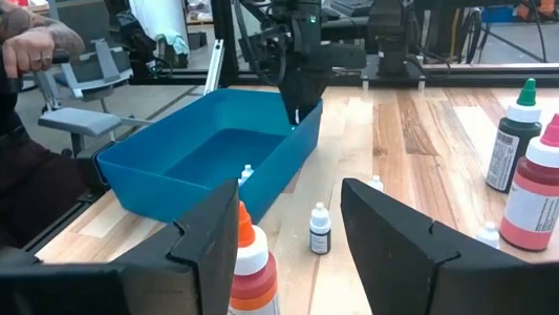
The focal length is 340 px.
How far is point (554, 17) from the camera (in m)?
3.362
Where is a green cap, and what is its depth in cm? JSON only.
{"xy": [528, 92], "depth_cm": 32.9}
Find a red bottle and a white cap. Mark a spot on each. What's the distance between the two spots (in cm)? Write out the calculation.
Red bottle: pixel (544, 172), depth ~ 26.2 cm
White cap: pixel (321, 221), depth ~ 29.9 cm
Gap across the image ~ 17.4 cm
Depth gap = 29.9 - 26.2 = 3.7 cm
Straight-line distance = sqrt(gap across the image**2 + depth gap**2) = sqrt(17.4**2 + 3.7**2) = 17.8 cm
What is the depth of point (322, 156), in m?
0.468
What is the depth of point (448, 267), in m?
0.056
